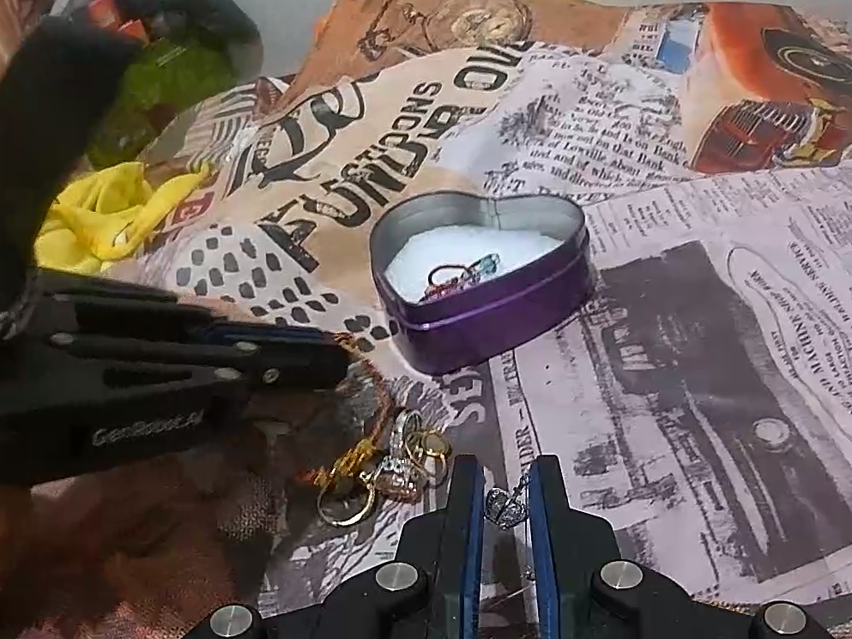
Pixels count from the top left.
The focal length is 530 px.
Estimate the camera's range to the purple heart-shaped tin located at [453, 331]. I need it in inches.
Approx. 7.9 in
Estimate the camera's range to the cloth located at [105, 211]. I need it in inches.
Approx. 21.0 in
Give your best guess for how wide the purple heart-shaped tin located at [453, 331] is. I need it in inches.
Approx. 3.5 in
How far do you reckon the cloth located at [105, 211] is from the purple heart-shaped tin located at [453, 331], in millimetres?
Approx. 614 mm
